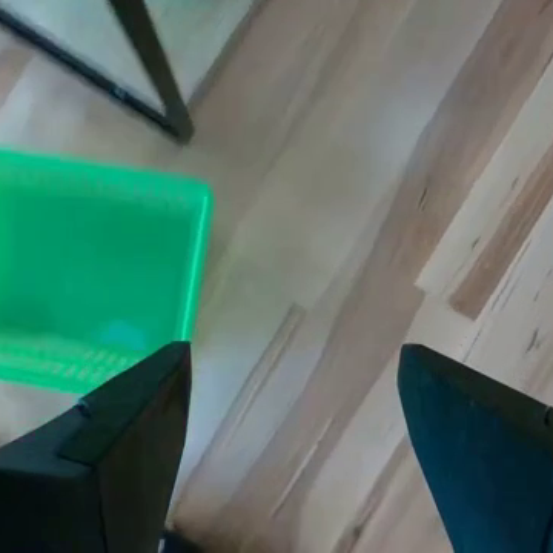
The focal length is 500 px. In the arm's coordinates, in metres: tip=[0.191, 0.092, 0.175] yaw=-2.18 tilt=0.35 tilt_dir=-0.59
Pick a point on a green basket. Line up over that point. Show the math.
Green basket: pixel (49, 254)
Going straight down, the gripper lands at: (280, 312)
Gap right in the picture: about -0.139 m
Gap up in the picture: about 0.035 m
Picture right, in the arm's axes = (cos(yaw), sin(yaw)) = (cos(-2.18), sin(-2.18)) = (-0.572, -0.820)
Picture up, in the arm's axes = (-sin(yaw), cos(yaw)) = (0.820, -0.572)
Move = gap right * picture right + gap up * picture up = -0.139 * (-0.572, -0.820) + 0.035 * (0.820, -0.572) = (0.108, 0.094) m
Goal = tip + move = (0.191, 0.092) + (0.108, 0.094) = (0.299, 0.186) m
Distance to move = sqrt(0.108^2 + 0.094^2) = 0.143 m
Already lined up (within 0.02 m)? 0.143 >= 0.02, so no
